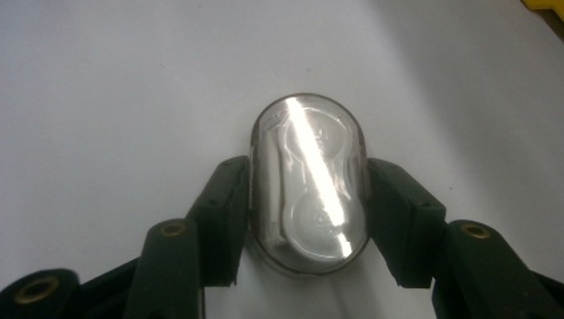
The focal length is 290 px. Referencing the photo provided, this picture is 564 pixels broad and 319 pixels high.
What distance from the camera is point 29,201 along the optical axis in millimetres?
105

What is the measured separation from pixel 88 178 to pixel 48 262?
0.031m

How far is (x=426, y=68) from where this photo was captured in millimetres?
138

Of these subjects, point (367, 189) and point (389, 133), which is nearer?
point (367, 189)

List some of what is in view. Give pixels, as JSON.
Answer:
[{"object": "small clear oval case", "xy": [307, 193]}]

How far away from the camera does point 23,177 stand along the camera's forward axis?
0.108 m

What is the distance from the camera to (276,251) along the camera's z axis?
0.262ft

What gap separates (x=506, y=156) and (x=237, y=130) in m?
0.117

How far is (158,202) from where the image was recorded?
10.8cm

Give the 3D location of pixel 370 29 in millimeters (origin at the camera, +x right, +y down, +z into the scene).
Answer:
(45, -65, 144)

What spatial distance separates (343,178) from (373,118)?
0.174ft

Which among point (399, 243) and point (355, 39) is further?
point (355, 39)

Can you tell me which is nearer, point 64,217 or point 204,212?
point 204,212

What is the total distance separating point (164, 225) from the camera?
0.064 m

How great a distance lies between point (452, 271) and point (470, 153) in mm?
85

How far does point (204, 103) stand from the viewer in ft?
0.404

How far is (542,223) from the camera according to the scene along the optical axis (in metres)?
0.116

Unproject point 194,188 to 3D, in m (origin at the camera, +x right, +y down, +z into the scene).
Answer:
(-0.033, 0.011, 0.110)
